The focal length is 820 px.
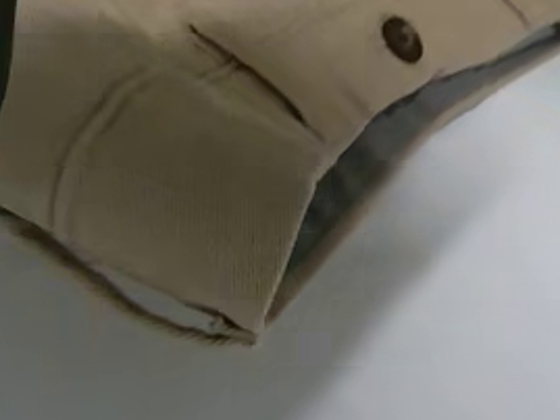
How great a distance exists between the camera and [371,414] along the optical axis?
0.21m

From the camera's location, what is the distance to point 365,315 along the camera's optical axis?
8.97 inches

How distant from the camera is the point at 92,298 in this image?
19.2 centimetres

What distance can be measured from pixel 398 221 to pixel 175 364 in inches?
3.60

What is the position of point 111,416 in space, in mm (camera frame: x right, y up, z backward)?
(-35, -43, -180)

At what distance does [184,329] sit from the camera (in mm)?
198

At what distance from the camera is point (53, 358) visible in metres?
0.18

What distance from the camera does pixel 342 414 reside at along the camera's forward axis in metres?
0.21

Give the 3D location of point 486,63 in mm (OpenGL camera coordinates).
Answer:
(83, 59, -319)

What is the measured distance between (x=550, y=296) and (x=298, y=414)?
0.364 ft

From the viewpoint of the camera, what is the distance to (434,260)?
25.2 cm

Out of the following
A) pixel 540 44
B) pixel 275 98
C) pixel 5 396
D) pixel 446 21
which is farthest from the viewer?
pixel 540 44

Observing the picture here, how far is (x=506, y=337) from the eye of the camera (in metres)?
0.25

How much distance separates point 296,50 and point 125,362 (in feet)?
0.38

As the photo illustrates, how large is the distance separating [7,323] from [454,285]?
131 mm

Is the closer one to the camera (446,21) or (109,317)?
(109,317)

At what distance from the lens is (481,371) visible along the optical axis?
0.24 meters

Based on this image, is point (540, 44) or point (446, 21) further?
point (540, 44)

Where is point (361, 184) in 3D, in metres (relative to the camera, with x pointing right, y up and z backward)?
(0.025, 0.008, -0.252)

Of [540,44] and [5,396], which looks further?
[540,44]

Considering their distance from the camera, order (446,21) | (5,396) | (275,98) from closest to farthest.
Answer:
(5,396), (275,98), (446,21)

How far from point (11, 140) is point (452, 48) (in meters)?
0.18

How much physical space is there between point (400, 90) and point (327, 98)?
0.03 m
